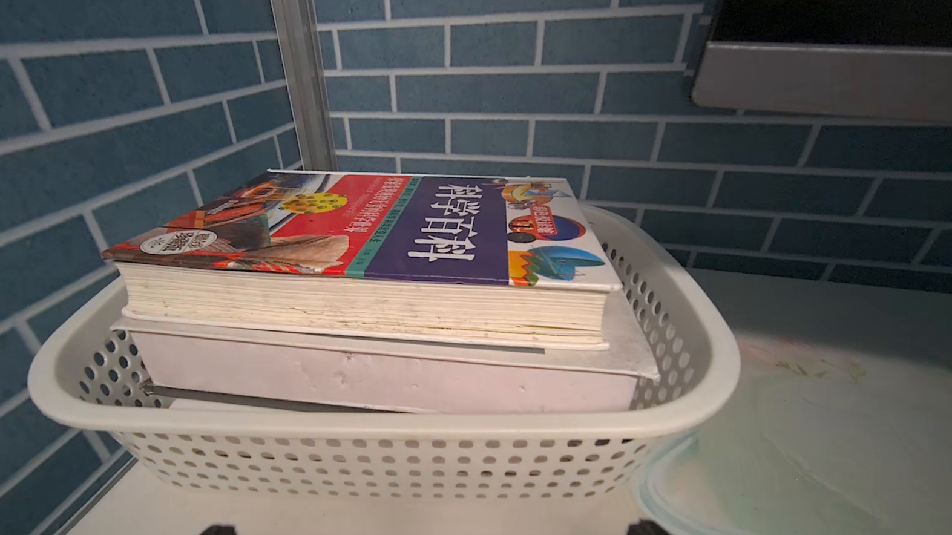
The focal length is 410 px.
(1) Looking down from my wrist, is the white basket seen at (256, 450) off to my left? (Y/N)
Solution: Y.
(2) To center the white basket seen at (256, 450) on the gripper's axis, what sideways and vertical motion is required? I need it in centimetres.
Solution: Aligning the claw with the white basket seen at (256, 450) in the gripper's own frame takes 8.5 centimetres left and 6.3 centimetres down.
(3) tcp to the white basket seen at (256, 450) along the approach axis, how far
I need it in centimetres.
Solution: The approach depth from the fingertips to the white basket seen at (256, 450) is about 8.4 centimetres.
